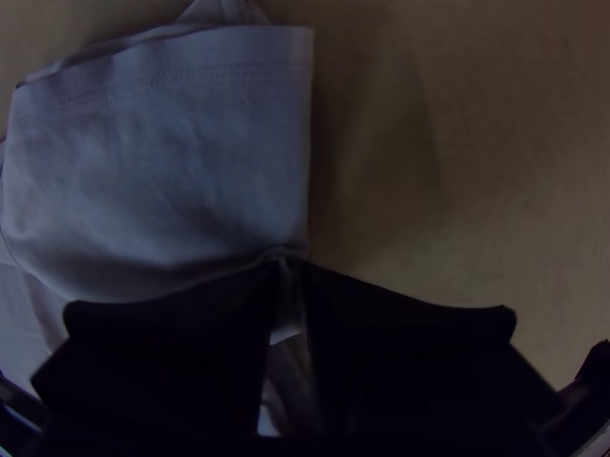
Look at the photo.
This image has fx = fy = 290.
### What's the z-distance of the stitched hem at (215, 74) from the camera?
(1) 8.0 centimeters
(2) 4.6 centimeters
(1)

### I'd like the distance from the camera to the spot at pixel (99, 274).
(1) 19.4 centimeters
(2) 10.4 centimeters
(2)

### Distance from camera to the spot at pixel (477, 167) minus distance to the spot at pixel (252, 72): what is it?
(1) 0.7 centimeters
(2) 1.1 centimeters
(3) 2.7 centimeters
(4) 1.7 centimeters
(3)

### What is the distance between the stitched hem at (215, 74) and the spot at pixel (477, 167), measured point to point?
(1) 11.0 centimeters
(2) 46.0 centimeters
(3) 22.5 centimeters
(1)

### Can you tell me whether the spot at pixel (487, 230) or the spot at pixel (251, 155) is closer to the camera?
(1) the spot at pixel (251, 155)
(2) the spot at pixel (487, 230)
(1)

### Let me know the depth of the spot at pixel (271, 78).
(1) 8.3 centimeters
(2) 12.0 centimeters
(3) 5.7 centimeters
(4) 3.9 centimeters
(1)

### Measure how far the spot at pixel (180, 70) and the spot at pixel (252, 72) are from each other.
2.5 centimeters

